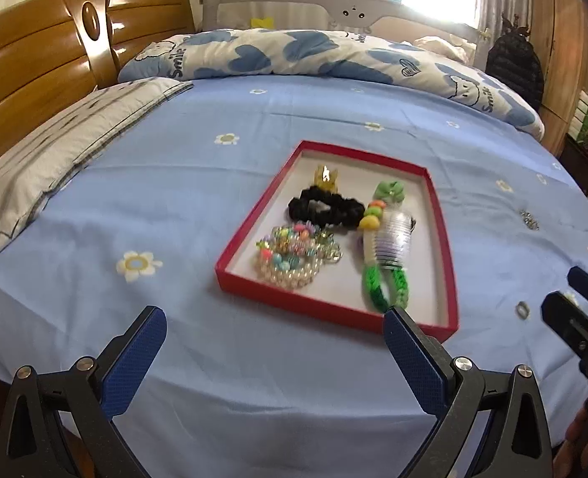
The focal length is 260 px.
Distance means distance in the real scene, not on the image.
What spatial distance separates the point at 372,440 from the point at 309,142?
1.308 ft

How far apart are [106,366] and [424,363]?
0.104 metres

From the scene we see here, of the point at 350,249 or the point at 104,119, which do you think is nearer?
the point at 350,249

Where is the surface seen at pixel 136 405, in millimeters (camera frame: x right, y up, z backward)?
(-115, -127, -137)

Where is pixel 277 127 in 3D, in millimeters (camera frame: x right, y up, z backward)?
(-30, 222, -480)

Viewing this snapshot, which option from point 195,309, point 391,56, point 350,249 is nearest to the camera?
point 195,309

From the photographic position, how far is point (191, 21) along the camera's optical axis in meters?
1.123

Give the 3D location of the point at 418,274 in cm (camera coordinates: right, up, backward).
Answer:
(13.0, -3.7, -24.6)

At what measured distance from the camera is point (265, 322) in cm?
20.1

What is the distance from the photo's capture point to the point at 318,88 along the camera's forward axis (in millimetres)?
692

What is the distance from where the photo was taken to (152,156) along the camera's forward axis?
39.1 centimetres

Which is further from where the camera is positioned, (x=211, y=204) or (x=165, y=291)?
(x=211, y=204)

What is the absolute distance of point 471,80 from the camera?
0.750 metres

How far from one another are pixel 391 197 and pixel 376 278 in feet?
0.497

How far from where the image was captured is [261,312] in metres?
0.207

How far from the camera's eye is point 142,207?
0.968 feet

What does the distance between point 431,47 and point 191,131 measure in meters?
1.707

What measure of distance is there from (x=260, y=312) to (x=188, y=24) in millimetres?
1785

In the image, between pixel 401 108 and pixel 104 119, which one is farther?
pixel 401 108

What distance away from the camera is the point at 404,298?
210 millimetres

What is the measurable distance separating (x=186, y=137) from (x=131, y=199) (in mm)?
196

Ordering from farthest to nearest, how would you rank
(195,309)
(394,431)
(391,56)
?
(391,56) > (195,309) > (394,431)

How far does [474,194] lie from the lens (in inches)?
14.82
